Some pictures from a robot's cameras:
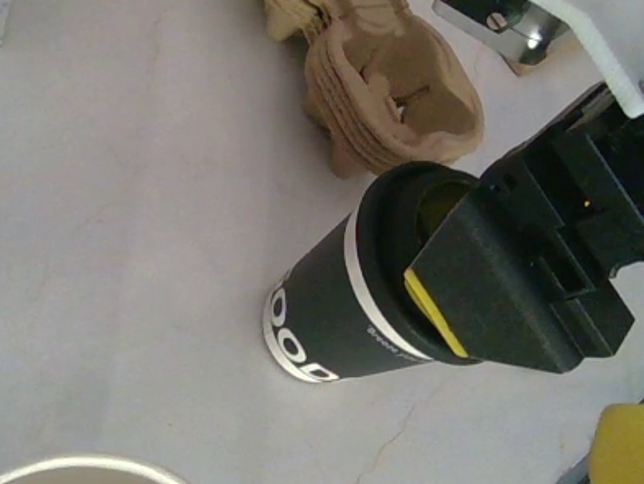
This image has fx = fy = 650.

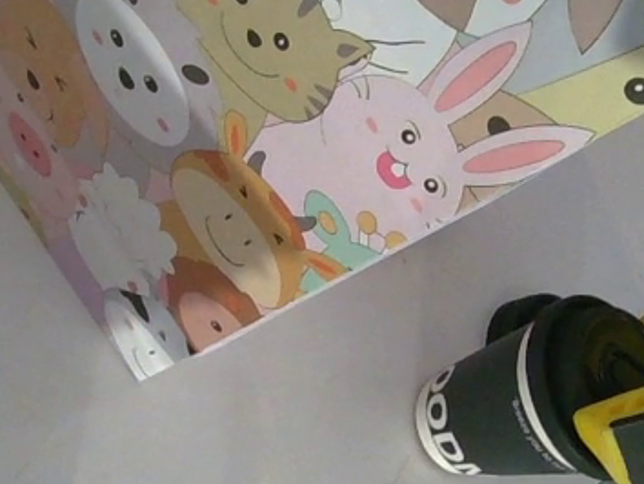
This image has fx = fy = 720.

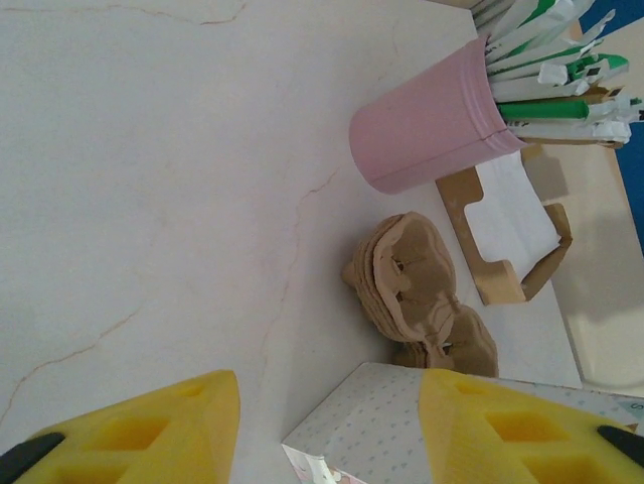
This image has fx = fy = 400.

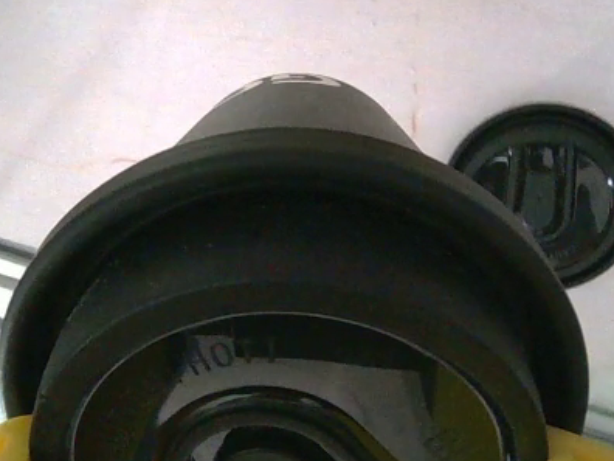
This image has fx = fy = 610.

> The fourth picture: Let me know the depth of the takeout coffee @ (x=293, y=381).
0.077 meters
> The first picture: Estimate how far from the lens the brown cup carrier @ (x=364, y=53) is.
0.409 meters
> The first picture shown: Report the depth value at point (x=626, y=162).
0.182 meters
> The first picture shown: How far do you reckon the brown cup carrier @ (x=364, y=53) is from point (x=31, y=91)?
0.203 meters
